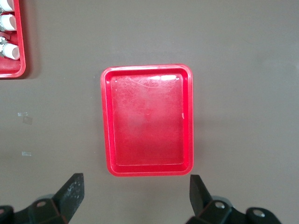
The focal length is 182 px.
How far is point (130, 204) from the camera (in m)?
0.60
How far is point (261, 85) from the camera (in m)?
0.54
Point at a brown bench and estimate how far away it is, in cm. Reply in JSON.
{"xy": [243, 56], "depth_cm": 53.5}
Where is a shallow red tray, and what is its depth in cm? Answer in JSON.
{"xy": [106, 140], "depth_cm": 55.2}
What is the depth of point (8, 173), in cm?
60.3
